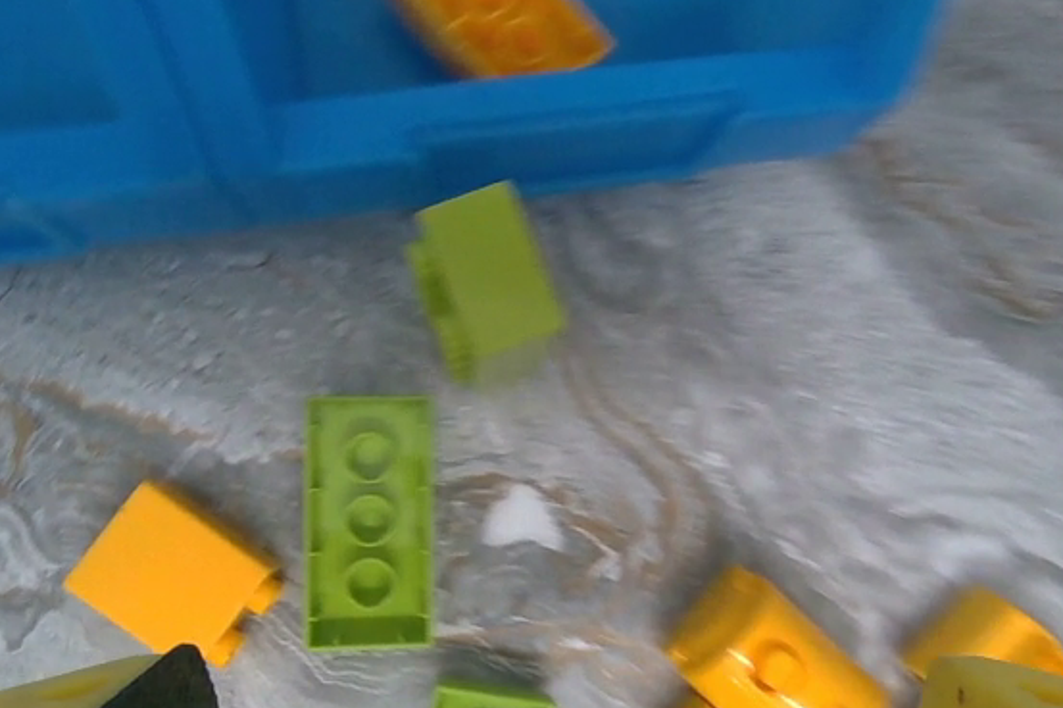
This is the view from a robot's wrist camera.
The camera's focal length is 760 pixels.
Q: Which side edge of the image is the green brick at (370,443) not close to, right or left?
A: Right.
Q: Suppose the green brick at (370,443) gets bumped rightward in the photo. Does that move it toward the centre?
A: Yes.
